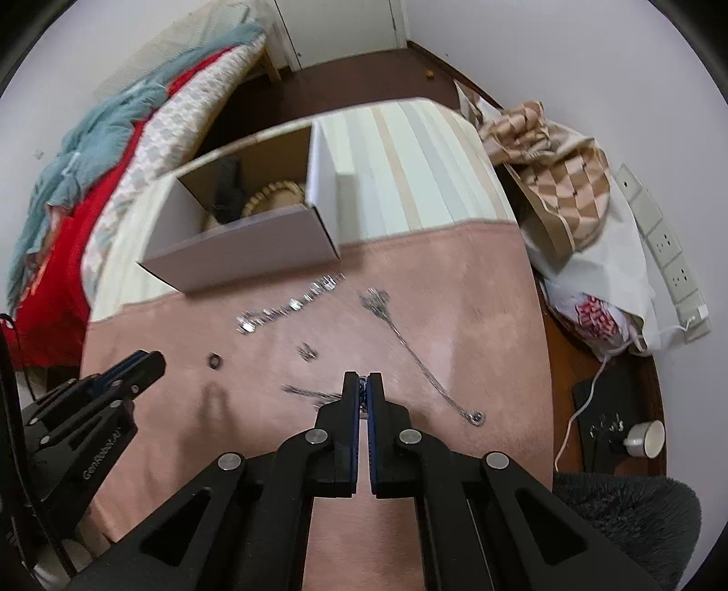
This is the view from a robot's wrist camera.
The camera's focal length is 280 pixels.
sensor-to-plastic bag located at [596, 314] distance:
414 mm
camera depth of the checkered bag located at [560, 191]:
491 mm
distance from camera to the striped cloth located at [419, 168]:
261 mm
the checkered bag located at [560, 191] / the striped cloth located at [419, 168] distance:
482 mm
distance from camera to the point at [142, 159]:
439 mm
the point at [279, 331] camera distance:
220 mm
the point at [125, 307] z distance from camera:
276 mm
